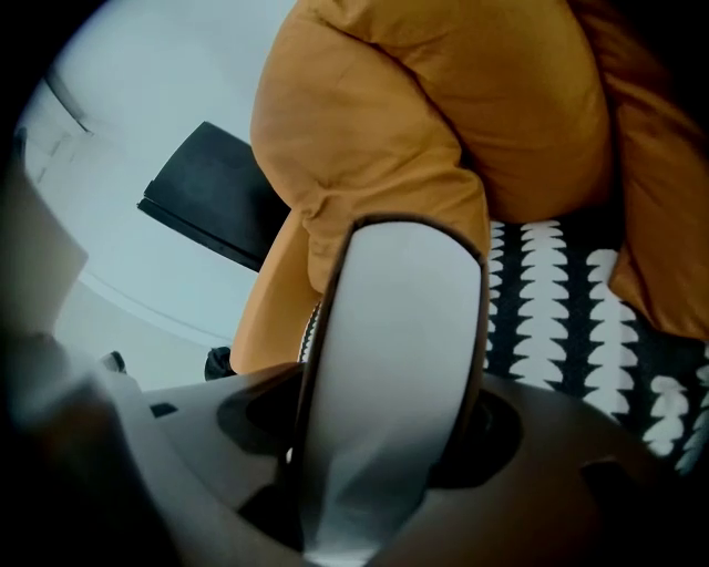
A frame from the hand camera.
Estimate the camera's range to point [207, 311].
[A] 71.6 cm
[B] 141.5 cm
A

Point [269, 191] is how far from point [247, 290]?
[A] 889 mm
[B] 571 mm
B

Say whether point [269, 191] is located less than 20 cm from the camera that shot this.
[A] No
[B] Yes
A

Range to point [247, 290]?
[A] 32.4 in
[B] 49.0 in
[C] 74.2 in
A

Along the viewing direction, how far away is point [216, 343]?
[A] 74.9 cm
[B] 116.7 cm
A

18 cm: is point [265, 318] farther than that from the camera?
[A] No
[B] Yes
B

